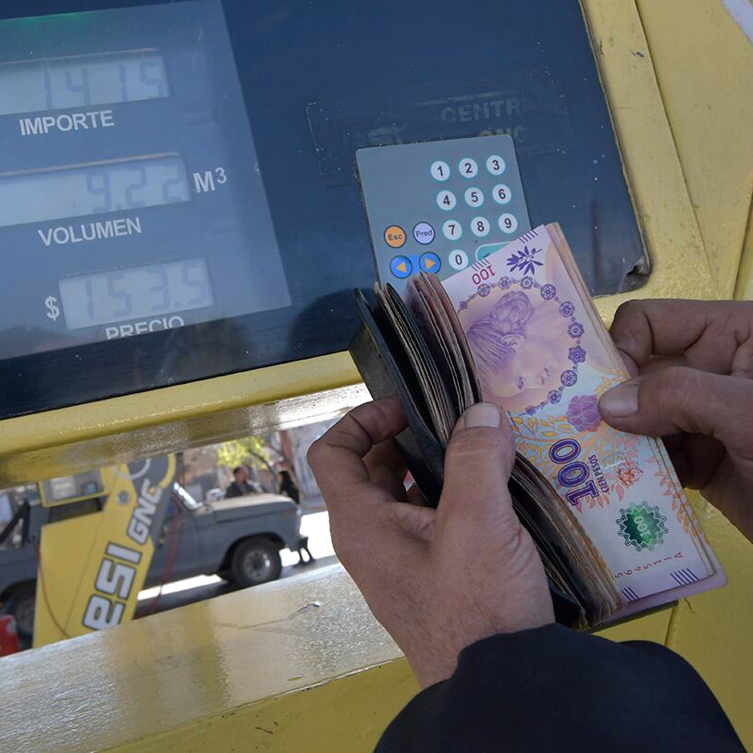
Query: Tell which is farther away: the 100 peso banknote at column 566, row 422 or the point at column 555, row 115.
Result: The point at column 555, row 115.
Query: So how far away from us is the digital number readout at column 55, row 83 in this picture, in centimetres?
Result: 60.7 centimetres.
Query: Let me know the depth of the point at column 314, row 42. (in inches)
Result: 25.0 inches.
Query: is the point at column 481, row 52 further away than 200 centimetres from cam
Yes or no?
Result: No.
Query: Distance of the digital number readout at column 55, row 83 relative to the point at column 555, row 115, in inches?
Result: 9.9 inches.
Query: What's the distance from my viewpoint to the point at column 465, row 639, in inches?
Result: 17.5 inches.
